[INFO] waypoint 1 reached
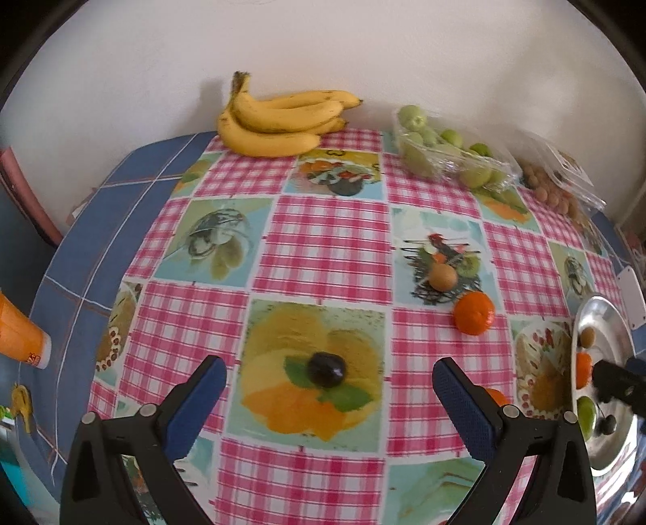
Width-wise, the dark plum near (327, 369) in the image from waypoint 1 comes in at 0.029 m.
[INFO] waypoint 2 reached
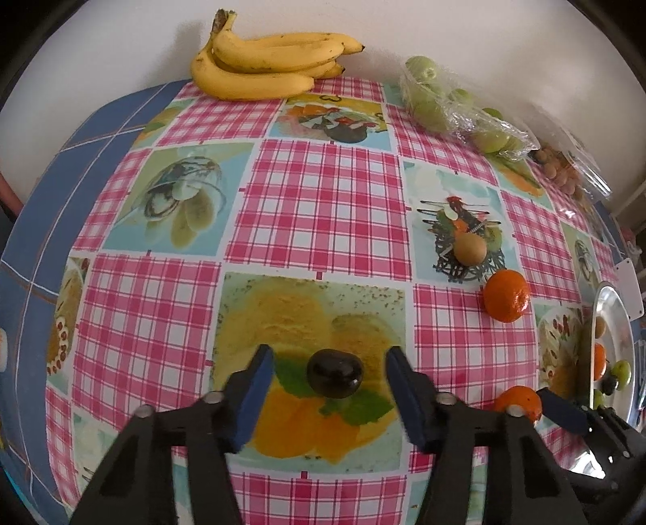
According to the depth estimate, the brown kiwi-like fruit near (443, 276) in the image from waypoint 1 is 0.201 m from the camera.
